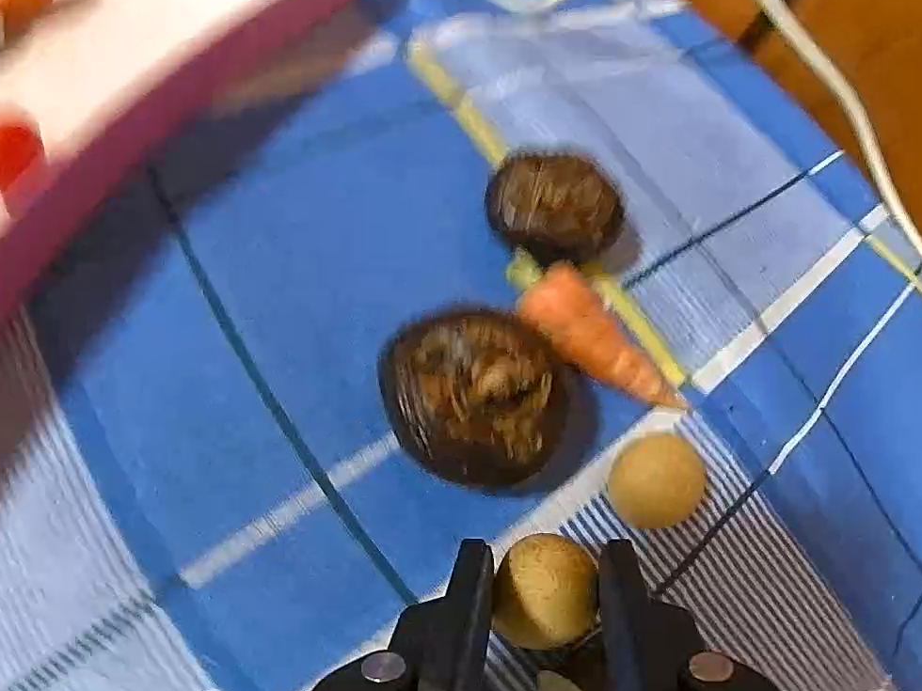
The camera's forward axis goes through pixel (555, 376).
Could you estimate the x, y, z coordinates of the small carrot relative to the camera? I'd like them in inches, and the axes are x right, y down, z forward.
(0.5, -0.8, 6.3)

